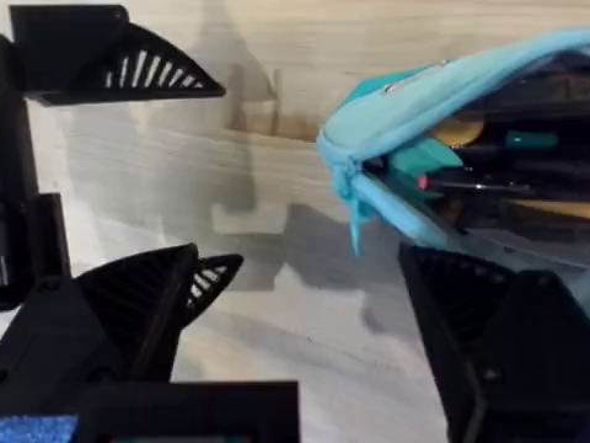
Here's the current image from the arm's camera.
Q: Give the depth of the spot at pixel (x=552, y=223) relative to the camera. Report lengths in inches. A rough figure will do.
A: Approximately 9 in.
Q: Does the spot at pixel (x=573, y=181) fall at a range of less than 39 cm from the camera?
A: Yes
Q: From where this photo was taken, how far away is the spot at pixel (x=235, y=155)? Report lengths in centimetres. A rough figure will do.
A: Approximately 33 cm.
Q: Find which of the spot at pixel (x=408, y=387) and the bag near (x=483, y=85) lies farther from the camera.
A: I'd go with the spot at pixel (x=408, y=387).
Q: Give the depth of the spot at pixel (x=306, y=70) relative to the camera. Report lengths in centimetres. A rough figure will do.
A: About 30 cm from the camera.
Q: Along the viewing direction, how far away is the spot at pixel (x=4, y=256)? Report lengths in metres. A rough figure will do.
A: I'd estimate 0.20 m.
